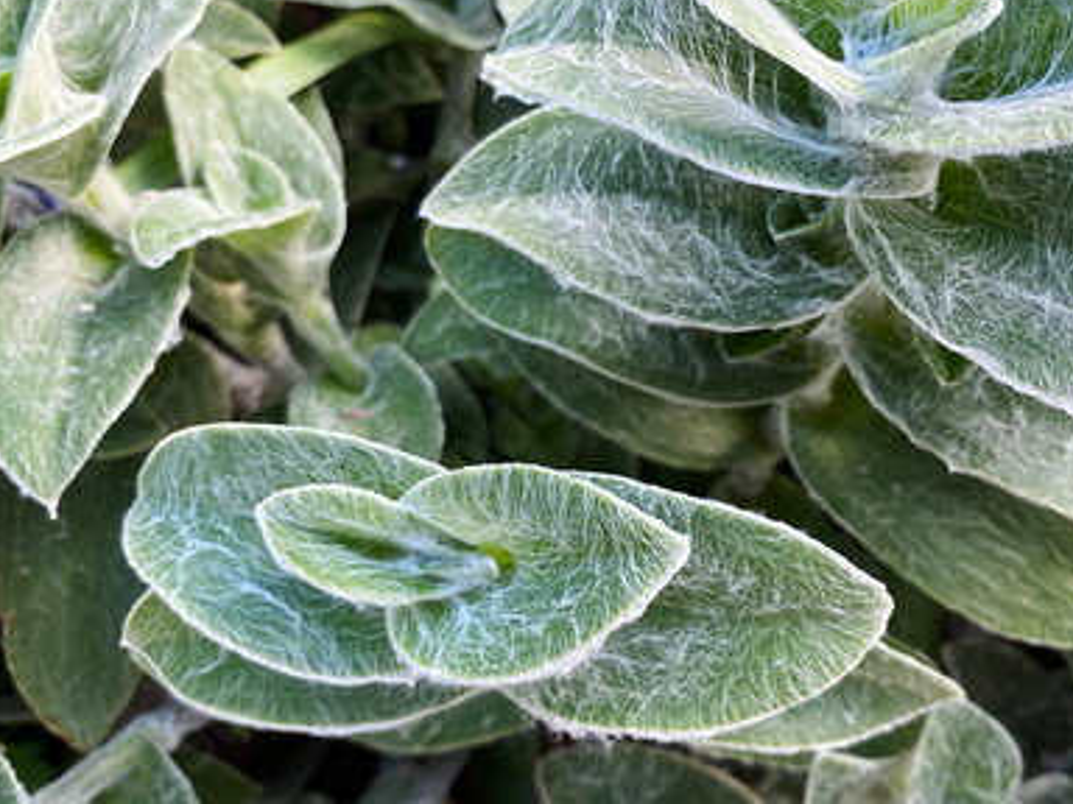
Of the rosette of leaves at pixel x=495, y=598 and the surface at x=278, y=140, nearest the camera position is the rosette of leaves at pixel x=495, y=598.
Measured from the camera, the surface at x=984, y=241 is 0.191 metres away.
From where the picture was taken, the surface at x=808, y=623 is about 0.181 metres away.
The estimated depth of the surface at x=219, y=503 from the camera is 0.196 metres.
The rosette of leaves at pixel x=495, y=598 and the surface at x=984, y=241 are 0.059 metres apart.
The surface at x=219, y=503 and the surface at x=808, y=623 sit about 0.061 metres from each other.
